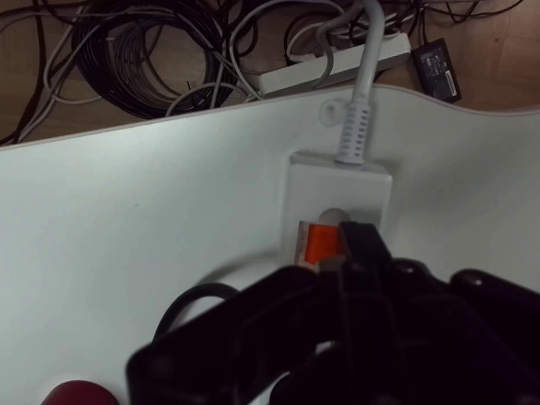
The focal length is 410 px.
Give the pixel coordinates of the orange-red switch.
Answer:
(322, 242)

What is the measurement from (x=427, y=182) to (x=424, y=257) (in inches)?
1.79

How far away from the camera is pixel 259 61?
2.997 ft

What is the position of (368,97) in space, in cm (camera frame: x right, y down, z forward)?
(4.9, -5.2, 20.4)

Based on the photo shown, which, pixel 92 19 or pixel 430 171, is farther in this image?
pixel 92 19

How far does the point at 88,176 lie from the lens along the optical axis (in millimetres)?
234

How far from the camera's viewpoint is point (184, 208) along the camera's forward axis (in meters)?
0.237

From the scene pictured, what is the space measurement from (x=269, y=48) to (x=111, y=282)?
2.512ft

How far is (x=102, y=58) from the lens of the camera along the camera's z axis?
92.5 centimetres

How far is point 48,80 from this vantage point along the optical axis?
0.949m

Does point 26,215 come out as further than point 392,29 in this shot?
No

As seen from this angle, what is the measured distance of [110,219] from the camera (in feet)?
0.787

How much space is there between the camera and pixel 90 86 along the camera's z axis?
94.2 centimetres

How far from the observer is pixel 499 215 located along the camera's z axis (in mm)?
231

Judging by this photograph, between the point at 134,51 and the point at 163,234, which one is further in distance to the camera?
the point at 134,51

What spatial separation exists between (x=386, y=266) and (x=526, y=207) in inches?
5.88

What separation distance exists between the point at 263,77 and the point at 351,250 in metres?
0.804

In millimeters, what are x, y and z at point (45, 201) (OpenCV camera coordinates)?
(-127, -1, 239)
